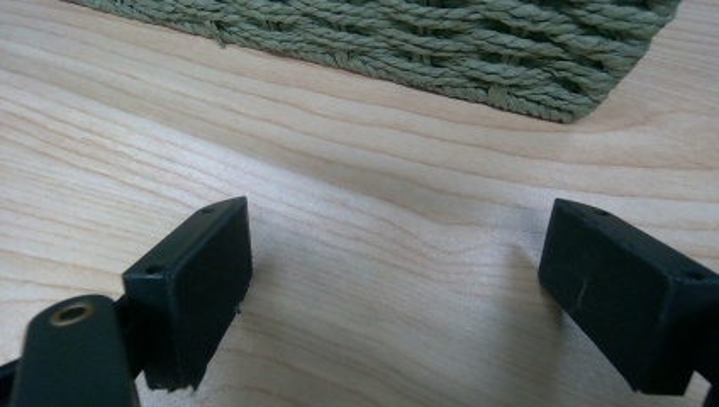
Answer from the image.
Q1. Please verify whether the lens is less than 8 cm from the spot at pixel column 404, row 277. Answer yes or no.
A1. no

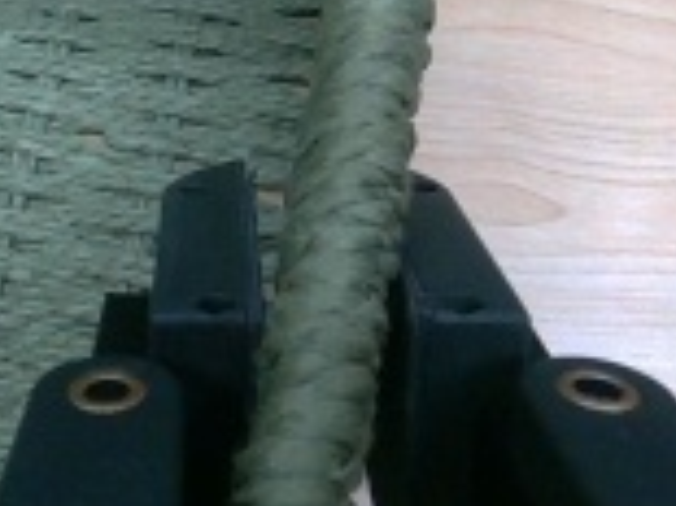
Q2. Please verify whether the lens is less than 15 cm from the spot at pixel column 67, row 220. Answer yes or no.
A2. no

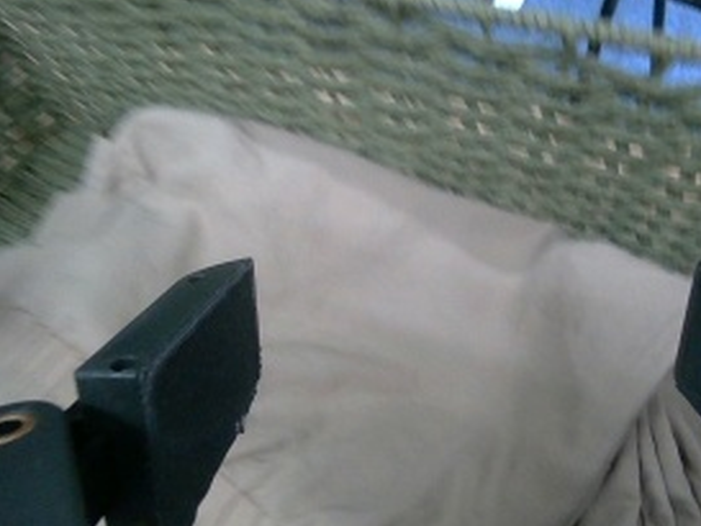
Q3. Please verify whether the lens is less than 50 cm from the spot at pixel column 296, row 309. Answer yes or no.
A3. yes

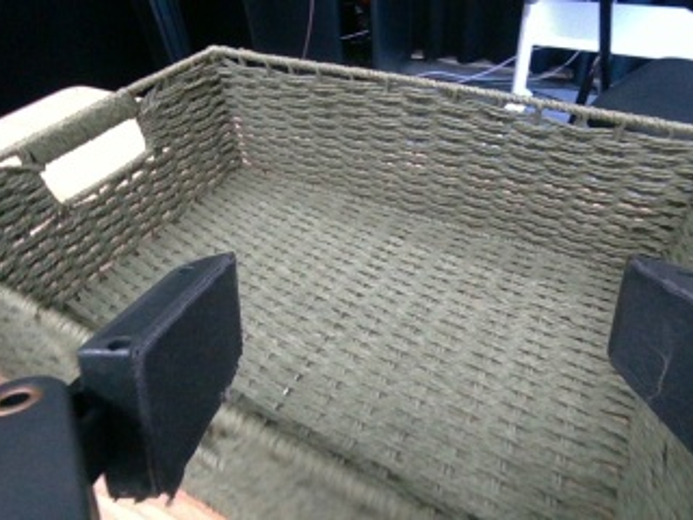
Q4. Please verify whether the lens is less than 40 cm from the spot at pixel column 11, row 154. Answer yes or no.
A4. yes

